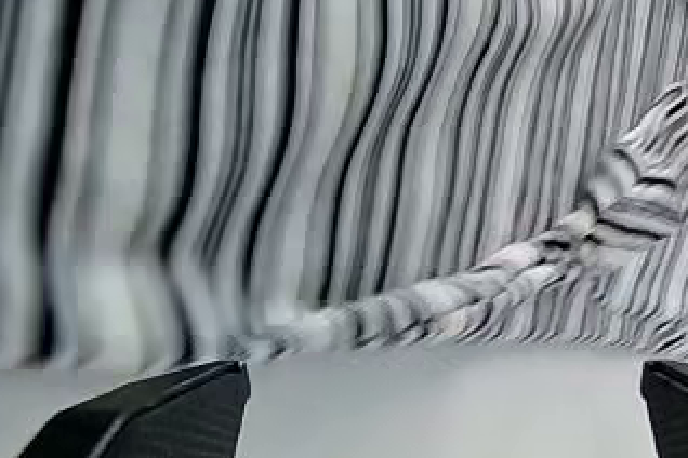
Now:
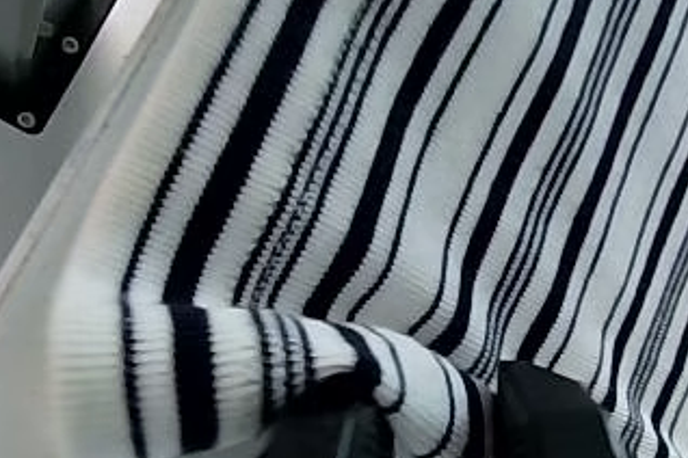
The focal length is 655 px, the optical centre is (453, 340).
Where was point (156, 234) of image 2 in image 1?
moved
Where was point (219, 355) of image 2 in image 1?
moved
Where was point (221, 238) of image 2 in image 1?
moved
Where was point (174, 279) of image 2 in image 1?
moved
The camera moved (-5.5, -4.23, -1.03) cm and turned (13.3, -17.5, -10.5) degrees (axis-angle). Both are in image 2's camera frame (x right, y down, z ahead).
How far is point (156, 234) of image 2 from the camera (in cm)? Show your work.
Match in image 1: it moved, so can't triangulate
Depth by eye ≈ 8.0 cm
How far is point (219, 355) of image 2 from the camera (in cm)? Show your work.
Match in image 1: it moved, so can't triangulate
Depth by eye ≈ 7.6 cm
